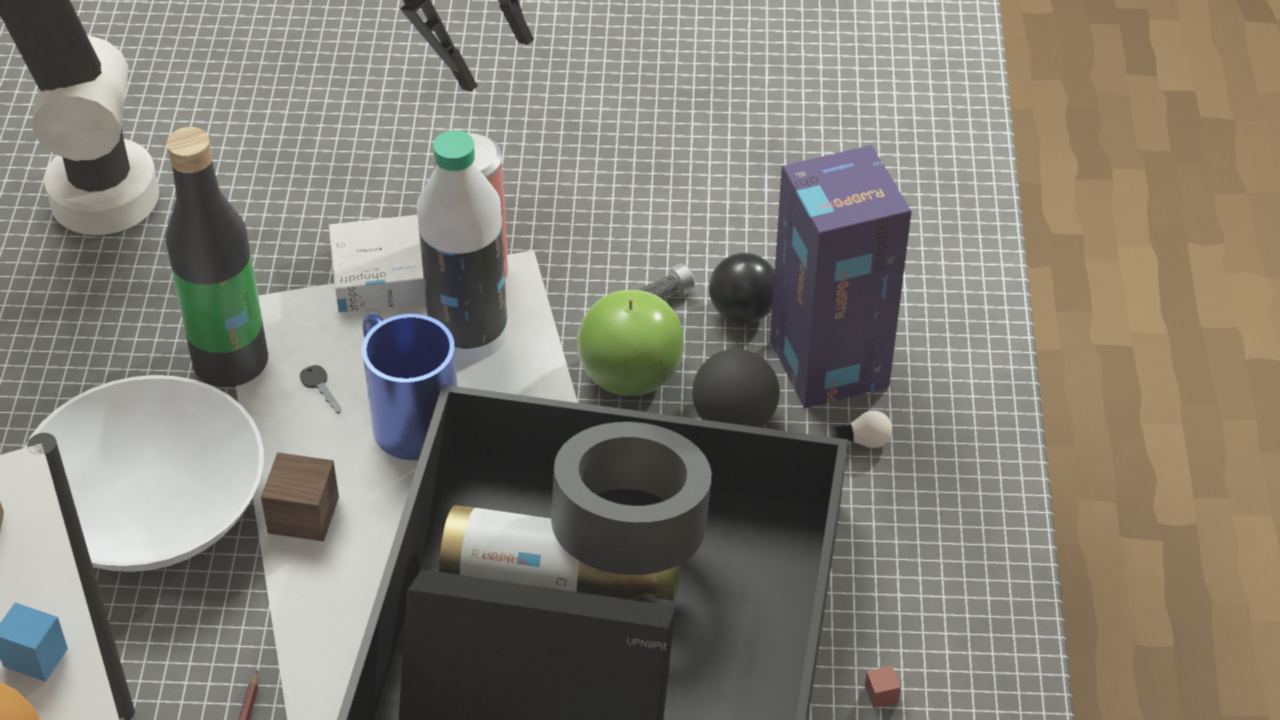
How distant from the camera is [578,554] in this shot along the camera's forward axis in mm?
1570

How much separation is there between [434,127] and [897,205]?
50.7cm

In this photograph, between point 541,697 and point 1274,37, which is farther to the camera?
point 1274,37

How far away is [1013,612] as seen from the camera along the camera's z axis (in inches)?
64.16

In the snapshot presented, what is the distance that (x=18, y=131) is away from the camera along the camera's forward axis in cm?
197.1

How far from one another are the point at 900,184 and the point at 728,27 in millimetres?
251

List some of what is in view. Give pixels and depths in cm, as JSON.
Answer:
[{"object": "bowl", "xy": [156, 468], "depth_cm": 171.2}]

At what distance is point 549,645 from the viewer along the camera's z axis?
1.502 m

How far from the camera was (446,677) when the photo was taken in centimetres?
152.0

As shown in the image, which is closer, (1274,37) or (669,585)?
(669,585)

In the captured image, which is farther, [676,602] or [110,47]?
[110,47]

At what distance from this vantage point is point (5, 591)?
1.283m

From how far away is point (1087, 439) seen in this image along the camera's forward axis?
284.6 cm

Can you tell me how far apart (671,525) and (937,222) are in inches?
18.73

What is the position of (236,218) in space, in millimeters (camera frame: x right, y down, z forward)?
(-298, -105, 1678)

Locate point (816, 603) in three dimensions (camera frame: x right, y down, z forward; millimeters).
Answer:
(120, 165, 1540)

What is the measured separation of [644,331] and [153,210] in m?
0.465

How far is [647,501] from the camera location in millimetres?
1691
